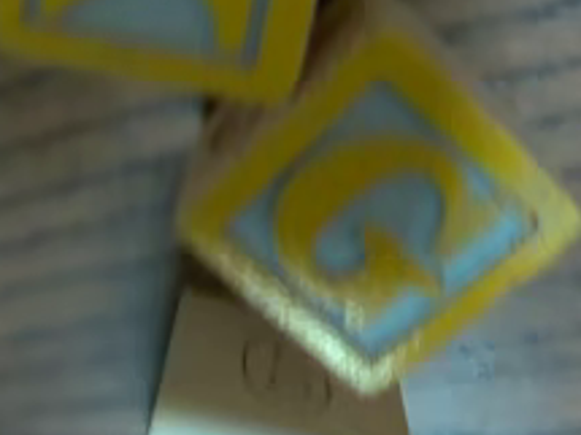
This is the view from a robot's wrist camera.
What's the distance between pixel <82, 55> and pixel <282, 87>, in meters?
0.02 meters
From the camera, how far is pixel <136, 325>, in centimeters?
13 centimeters
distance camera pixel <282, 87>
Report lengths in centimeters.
8 centimeters
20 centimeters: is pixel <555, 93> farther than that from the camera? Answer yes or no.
no
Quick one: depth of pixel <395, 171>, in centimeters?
9 centimeters
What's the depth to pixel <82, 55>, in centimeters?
8 centimeters
